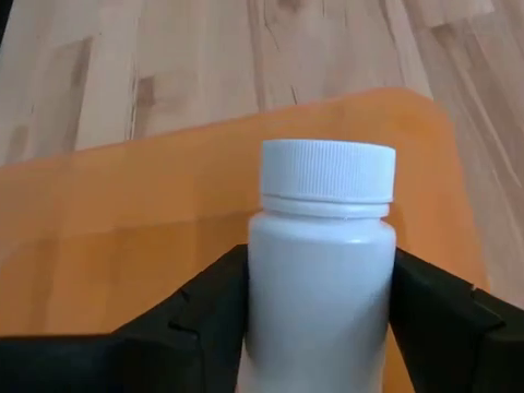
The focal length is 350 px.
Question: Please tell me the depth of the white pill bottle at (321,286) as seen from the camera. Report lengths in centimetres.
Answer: roughly 8.0 cm

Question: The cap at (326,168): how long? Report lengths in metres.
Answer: roughly 0.033 m

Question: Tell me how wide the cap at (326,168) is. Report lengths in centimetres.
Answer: roughly 1.4 cm

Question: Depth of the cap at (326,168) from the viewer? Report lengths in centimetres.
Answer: roughly 8.1 cm

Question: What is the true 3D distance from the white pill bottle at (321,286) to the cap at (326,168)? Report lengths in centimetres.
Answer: roughly 2.7 cm

